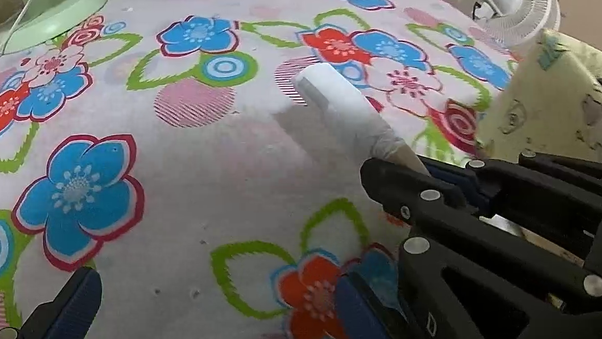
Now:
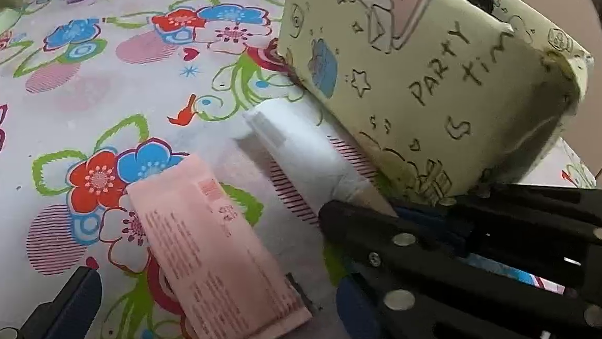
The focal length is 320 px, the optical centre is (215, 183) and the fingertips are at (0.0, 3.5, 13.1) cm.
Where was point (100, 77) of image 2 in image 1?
[269, 121]
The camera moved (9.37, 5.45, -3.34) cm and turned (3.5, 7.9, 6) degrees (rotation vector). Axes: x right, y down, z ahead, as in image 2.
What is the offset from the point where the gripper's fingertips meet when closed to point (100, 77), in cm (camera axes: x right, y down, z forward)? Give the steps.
Same point in image 1: (269, 121)
Lens distortion: too large to triangulate
Estimated depth ≈ 22.9 cm
Right of the camera ≈ -9.1 cm
Down from the camera ≈ -8.3 cm
From the fingertips = (right, down, depth) − fingertips = (-9.1, -8.3, 22.9) − (0.0, 3.5, 13.1) = (-9.1, -11.8, 9.8) cm
Would closing now pinch that exact spot? no
